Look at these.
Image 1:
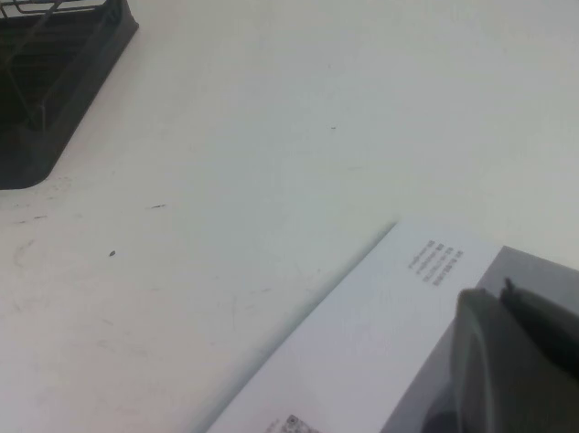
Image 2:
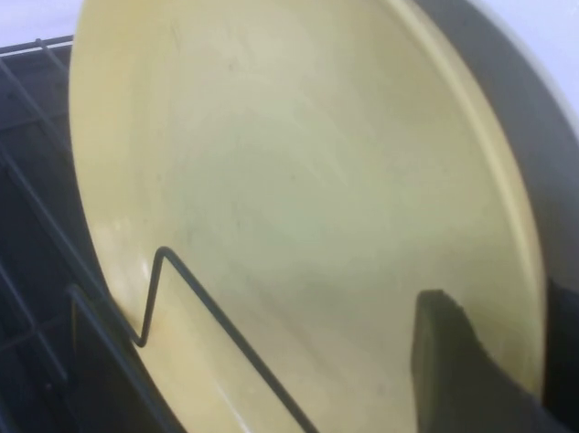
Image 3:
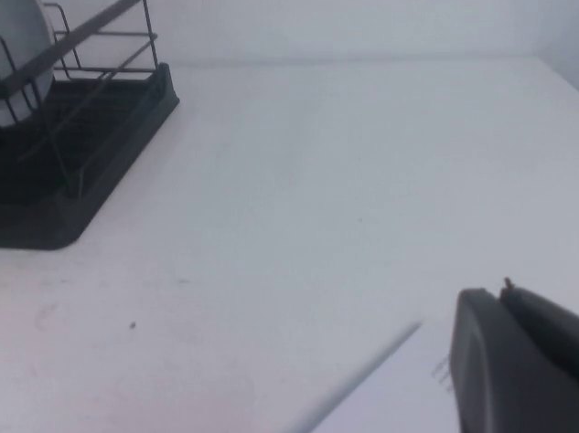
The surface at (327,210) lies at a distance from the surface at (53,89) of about 36.0 centimetres.
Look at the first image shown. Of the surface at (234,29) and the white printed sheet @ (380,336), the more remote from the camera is the surface at (234,29).
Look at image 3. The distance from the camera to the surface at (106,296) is 36.1 centimetres.
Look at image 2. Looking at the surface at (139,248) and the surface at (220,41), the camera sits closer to the surface at (220,41).
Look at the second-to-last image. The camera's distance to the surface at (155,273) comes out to 23.0 centimetres.
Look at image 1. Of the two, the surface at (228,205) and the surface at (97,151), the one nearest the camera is the surface at (228,205).
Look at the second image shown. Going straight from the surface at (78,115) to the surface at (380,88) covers 12.9 centimetres.
